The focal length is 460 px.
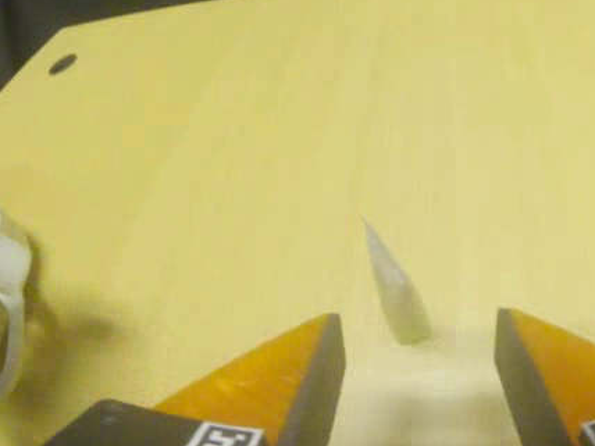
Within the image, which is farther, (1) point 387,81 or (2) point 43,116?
(2) point 43,116

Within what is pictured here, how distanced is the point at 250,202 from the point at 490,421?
24.9 cm

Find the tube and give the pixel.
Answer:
[398, 288]

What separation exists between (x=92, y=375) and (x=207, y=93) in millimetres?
344

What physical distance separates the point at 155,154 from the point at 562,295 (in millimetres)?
379

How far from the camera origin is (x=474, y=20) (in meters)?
0.428

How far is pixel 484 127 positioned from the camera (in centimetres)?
33.7

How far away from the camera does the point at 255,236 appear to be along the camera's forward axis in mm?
337

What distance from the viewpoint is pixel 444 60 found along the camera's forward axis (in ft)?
1.313

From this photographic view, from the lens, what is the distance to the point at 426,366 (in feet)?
0.818

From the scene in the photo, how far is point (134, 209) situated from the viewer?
1.286 feet

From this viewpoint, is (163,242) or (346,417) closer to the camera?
(346,417)

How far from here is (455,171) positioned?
32.2cm

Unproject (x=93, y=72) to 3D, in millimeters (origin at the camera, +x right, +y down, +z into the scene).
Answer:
(-322, -228, 591)

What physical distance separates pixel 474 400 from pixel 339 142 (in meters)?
0.253

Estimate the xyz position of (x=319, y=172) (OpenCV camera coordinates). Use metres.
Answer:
(0.017, -0.045, 0.357)

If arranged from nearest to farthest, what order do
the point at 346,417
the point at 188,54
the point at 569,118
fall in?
the point at 346,417 < the point at 569,118 < the point at 188,54

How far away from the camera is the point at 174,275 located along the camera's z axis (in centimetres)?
33.7
